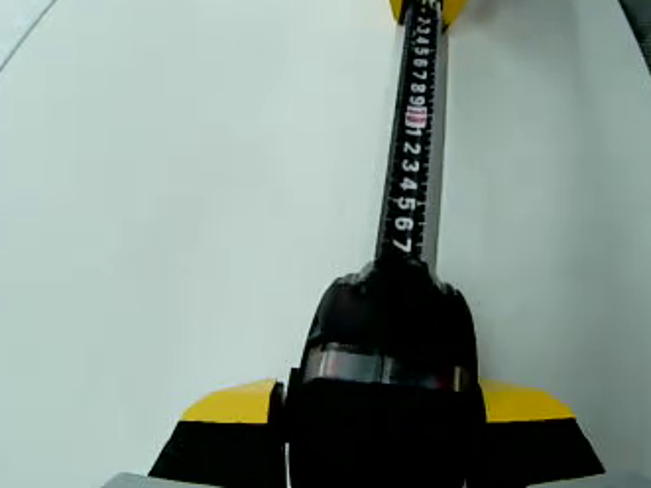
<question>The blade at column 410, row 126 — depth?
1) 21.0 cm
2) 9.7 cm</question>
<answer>1) 21.0 cm</answer>
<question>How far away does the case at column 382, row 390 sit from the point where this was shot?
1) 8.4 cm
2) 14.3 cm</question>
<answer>1) 8.4 cm</answer>
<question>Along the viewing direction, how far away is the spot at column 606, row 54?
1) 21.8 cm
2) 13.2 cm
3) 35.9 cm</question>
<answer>1) 21.8 cm</answer>
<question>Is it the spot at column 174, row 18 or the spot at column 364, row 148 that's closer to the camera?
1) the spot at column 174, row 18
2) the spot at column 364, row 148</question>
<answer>2) the spot at column 364, row 148</answer>
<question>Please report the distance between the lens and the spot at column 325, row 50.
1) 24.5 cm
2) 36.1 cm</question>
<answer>1) 24.5 cm</answer>
